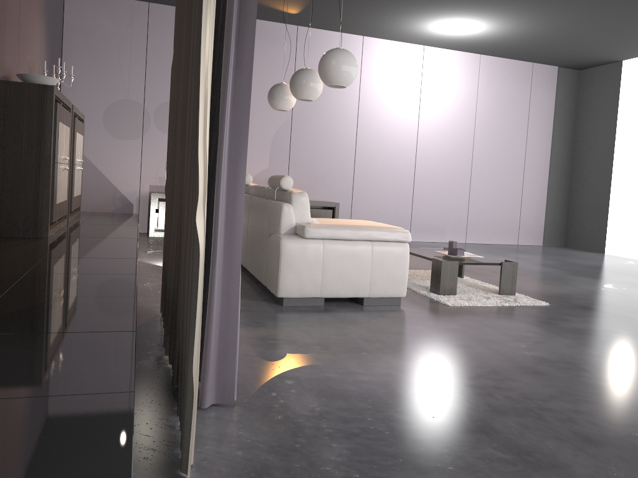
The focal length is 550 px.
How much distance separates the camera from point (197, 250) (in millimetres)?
1470

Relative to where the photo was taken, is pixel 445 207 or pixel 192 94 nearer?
pixel 192 94

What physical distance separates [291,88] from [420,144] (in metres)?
3.95

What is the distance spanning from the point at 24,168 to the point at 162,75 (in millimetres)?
3730

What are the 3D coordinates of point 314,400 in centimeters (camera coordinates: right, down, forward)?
(-2, 71, 208)

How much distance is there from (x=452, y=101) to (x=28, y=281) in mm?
7293

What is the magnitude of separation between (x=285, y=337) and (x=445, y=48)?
6.74 metres

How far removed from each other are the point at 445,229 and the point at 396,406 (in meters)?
6.88

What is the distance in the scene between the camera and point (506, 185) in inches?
355

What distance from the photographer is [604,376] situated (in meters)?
2.59

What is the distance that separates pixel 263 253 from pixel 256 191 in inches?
42.9

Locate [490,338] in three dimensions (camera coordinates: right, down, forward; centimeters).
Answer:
(97, 72, 313)

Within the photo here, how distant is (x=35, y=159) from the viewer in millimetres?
3851

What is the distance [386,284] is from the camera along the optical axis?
3775 millimetres

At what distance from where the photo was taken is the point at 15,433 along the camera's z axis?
3.48 ft

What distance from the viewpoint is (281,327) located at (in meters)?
3.07

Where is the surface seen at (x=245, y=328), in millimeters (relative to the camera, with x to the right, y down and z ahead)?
(-400, 637, 3013)

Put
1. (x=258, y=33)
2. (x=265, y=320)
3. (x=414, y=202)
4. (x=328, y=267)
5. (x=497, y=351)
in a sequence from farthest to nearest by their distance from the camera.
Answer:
1. (x=414, y=202)
2. (x=258, y=33)
3. (x=328, y=267)
4. (x=265, y=320)
5. (x=497, y=351)

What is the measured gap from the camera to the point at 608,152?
8.69 m

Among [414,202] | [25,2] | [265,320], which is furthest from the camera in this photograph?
[414,202]

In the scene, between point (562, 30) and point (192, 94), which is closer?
point (192, 94)

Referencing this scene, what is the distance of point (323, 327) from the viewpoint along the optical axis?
10.3 feet
